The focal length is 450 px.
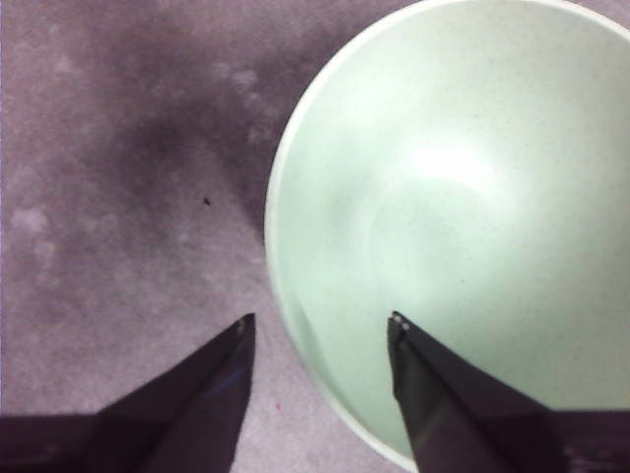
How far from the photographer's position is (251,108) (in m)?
0.239

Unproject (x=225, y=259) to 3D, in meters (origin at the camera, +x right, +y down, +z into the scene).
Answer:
(-0.050, 0.012, 0.229)

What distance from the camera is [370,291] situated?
0.700 ft

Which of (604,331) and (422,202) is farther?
(422,202)

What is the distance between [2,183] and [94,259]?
5.8cm

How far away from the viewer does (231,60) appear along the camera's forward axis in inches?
9.43

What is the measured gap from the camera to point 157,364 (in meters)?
0.218

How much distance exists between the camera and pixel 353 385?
0.157 metres

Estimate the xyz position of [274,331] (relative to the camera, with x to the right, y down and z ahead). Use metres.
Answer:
(-0.025, 0.048, 0.229)

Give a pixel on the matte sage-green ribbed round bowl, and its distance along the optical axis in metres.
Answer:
(453, 217), 0.231 metres

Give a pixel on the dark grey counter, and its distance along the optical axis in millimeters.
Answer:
(107,176), 226 millimeters

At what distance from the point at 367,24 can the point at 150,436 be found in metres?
0.243

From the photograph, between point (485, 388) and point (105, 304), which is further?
point (105, 304)

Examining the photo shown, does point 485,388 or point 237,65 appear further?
point 237,65

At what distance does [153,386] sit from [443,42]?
14.9 centimetres

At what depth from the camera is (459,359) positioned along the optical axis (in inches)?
3.95

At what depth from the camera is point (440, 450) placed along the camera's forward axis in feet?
0.303

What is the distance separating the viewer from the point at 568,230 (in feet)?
0.674
